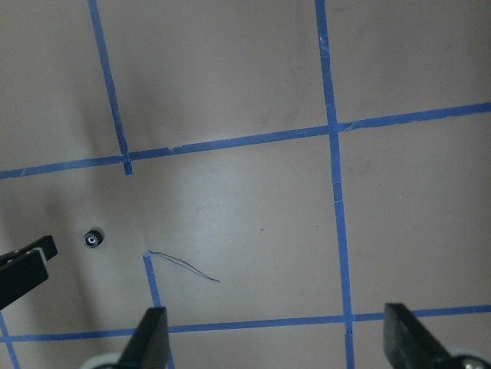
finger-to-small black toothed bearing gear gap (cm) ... 36.1
